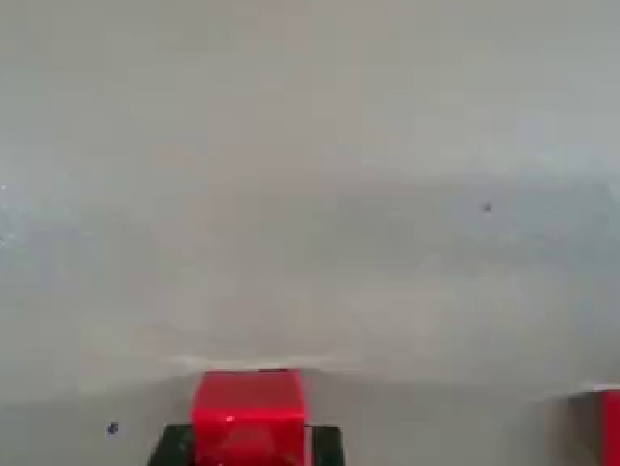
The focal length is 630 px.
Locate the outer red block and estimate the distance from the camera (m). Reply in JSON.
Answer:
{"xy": [248, 463], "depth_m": 0.141}

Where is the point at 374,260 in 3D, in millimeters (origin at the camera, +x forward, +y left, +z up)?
(204, -21, -9)

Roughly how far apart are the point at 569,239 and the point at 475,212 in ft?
0.109

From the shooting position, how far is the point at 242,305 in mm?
199

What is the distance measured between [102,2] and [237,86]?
0.164 ft

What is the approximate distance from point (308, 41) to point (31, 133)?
3.65 inches

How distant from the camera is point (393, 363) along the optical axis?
0.204 meters

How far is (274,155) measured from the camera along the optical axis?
201 millimetres

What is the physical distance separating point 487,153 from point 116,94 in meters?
0.121

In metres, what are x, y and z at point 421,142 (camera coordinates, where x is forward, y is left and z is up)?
(0.206, -0.036, 0.029)

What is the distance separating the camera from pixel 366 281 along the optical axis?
0.667ft

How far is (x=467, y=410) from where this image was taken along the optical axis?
0.675 ft

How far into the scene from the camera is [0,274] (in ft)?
0.632

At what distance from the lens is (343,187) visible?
0.667 feet

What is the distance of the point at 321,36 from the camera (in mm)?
204
